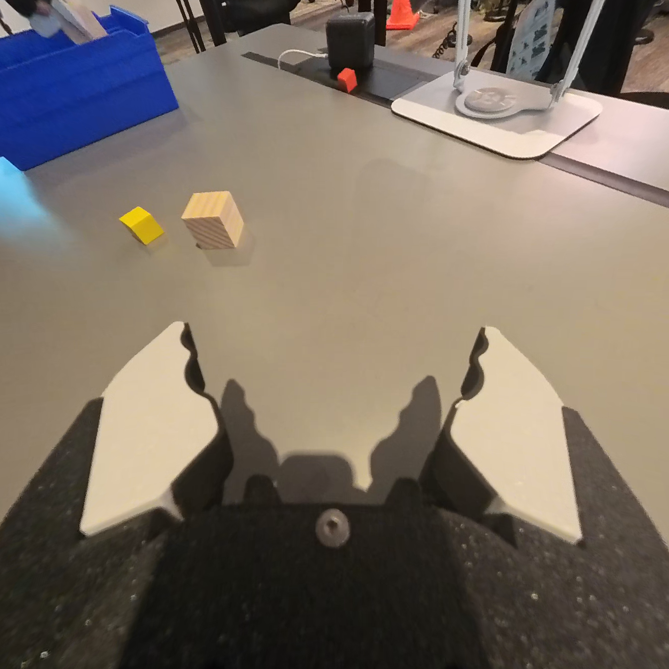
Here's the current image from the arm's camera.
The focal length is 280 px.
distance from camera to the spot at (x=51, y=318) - 269 mm
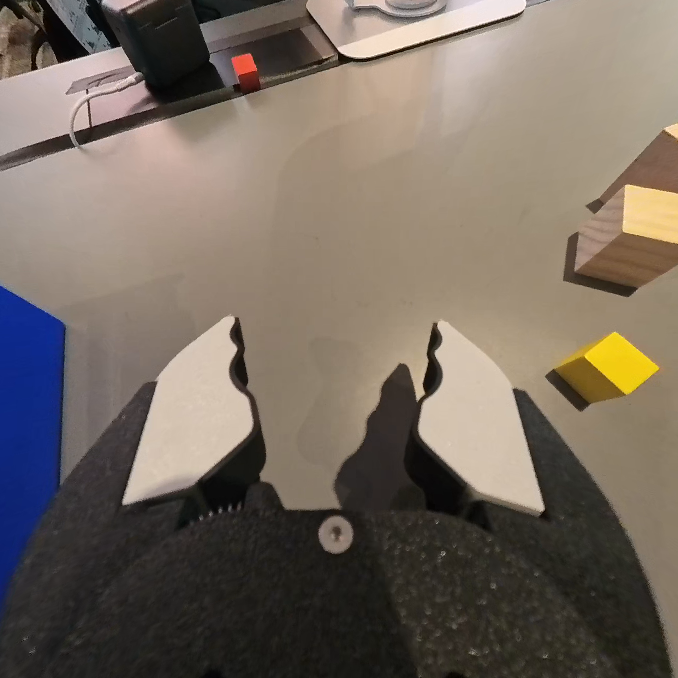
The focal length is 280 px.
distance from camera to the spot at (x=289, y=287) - 203 mm
